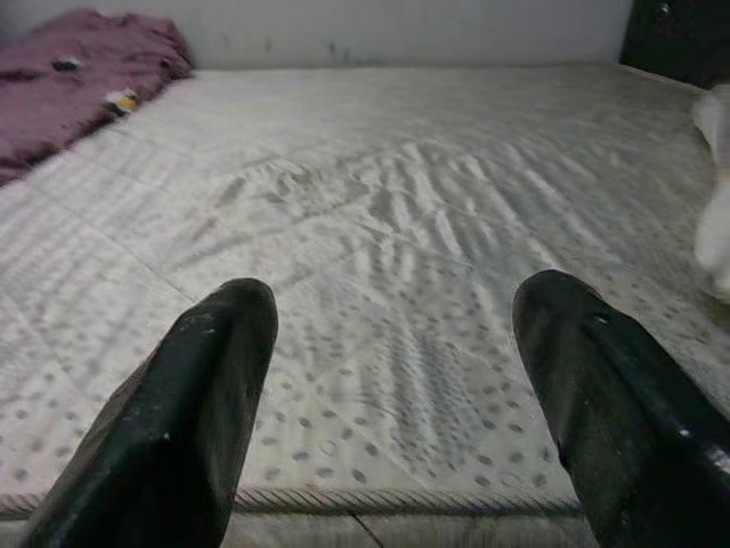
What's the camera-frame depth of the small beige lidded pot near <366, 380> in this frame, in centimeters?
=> I don't see the small beige lidded pot anywhere in the frame.
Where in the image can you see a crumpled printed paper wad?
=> I don't see a crumpled printed paper wad.
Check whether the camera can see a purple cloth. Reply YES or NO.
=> YES.
